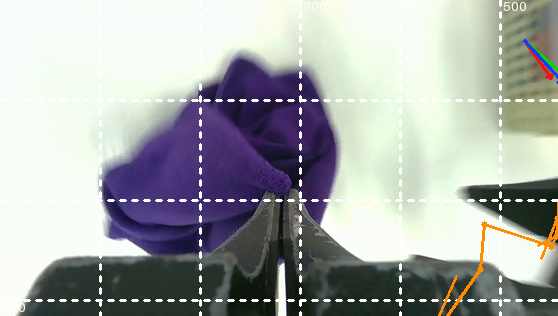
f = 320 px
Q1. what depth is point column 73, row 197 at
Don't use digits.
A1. twenty-nine centimetres

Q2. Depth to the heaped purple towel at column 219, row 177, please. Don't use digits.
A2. nineteen centimetres

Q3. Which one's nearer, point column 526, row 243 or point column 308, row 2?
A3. point column 308, row 2

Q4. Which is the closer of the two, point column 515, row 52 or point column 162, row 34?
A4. point column 162, row 34

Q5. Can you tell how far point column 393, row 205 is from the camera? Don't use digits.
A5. thirty-six centimetres

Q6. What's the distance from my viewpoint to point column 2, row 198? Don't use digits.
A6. twenty-eight centimetres

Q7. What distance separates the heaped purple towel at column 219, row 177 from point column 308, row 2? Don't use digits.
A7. twenty-two centimetres

